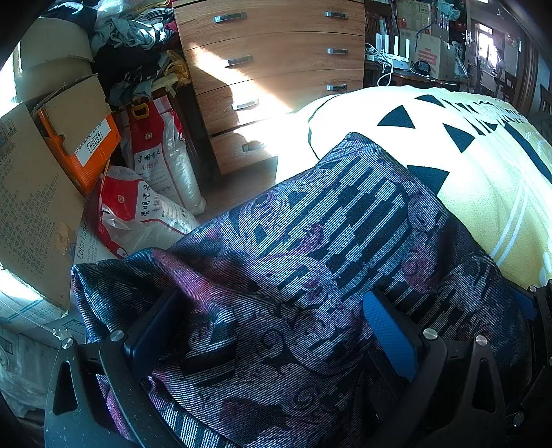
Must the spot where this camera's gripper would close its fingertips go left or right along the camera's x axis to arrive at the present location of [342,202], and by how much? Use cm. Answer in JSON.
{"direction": "right", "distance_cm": 4.0}

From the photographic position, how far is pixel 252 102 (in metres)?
0.71

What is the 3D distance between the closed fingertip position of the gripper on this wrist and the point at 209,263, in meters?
0.04

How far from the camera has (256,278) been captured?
0.403 feet

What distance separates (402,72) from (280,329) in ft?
4.73

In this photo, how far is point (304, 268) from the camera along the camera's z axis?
11.8 cm

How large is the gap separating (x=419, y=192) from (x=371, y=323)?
0.08 m

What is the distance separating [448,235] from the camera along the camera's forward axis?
0.10 meters

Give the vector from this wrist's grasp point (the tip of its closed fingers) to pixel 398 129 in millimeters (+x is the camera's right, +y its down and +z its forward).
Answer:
(119, -132, 34)

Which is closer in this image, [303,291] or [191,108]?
[303,291]

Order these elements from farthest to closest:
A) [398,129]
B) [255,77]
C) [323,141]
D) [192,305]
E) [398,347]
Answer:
1. [255,77]
2. [323,141]
3. [398,129]
4. [192,305]
5. [398,347]

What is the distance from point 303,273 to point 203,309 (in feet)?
0.19

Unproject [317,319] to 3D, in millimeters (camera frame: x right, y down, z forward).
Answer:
(22, 47, 104)

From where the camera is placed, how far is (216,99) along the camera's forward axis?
2.147ft

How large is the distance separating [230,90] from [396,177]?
0.76 m

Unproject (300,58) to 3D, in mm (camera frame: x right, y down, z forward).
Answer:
(98, -675, 632)

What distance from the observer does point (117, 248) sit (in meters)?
0.45

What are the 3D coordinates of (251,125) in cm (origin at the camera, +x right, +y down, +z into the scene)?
(-9.8, -42.7, 79.4)

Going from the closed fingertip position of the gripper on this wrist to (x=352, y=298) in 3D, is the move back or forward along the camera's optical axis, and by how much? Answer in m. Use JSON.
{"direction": "back", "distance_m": 0.024}

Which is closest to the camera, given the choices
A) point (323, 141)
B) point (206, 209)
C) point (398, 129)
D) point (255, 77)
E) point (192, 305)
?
point (192, 305)

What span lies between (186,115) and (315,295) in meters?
0.82

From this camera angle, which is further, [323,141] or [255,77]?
[255,77]

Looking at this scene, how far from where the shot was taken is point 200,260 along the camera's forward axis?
0.13 meters

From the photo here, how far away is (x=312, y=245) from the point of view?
0.395 feet

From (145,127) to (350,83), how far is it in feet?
2.91

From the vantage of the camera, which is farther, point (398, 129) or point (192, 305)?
point (398, 129)

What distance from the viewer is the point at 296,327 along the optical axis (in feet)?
0.33
